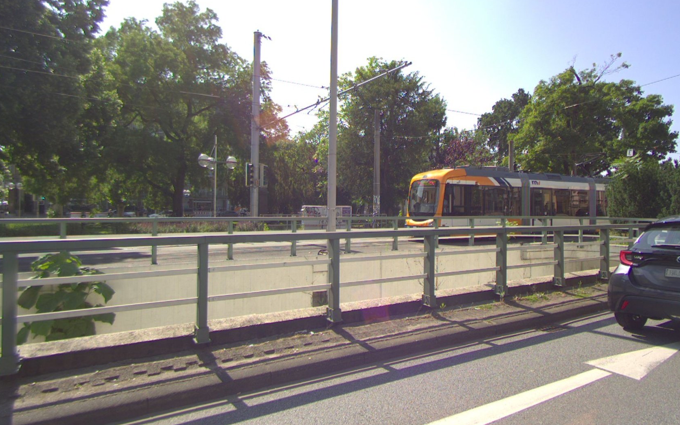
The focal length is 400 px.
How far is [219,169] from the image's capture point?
4262 cm

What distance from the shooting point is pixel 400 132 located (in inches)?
1213

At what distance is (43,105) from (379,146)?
62.7ft

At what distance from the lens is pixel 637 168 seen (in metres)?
15.6

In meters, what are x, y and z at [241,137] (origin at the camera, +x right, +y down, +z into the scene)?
(-9.00, -6.61, 36.47)

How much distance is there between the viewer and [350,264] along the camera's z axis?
9970 millimetres

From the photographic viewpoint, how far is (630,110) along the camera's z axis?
42.2m

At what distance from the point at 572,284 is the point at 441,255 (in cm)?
462

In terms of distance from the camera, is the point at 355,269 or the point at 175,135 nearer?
the point at 355,269

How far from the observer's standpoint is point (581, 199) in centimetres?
2298

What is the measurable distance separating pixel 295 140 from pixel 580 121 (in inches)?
1265

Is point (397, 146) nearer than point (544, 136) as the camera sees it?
Yes

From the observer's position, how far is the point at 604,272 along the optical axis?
4.71m

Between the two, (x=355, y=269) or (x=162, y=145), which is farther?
(x=162, y=145)

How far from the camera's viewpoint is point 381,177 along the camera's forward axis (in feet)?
99.8

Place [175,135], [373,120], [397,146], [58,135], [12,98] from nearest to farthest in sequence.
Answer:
1. [12,98]
2. [58,135]
3. [373,120]
4. [397,146]
5. [175,135]

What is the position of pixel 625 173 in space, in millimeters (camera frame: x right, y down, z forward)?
(11412, -1488, 16032)

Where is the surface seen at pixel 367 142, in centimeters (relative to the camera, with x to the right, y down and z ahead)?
(209, -518, 3050)

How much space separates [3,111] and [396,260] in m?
16.8

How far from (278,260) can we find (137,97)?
34.1m

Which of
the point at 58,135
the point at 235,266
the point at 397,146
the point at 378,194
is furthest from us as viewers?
the point at 378,194

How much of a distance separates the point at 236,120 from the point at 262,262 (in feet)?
87.0

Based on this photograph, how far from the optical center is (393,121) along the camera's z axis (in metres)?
27.7
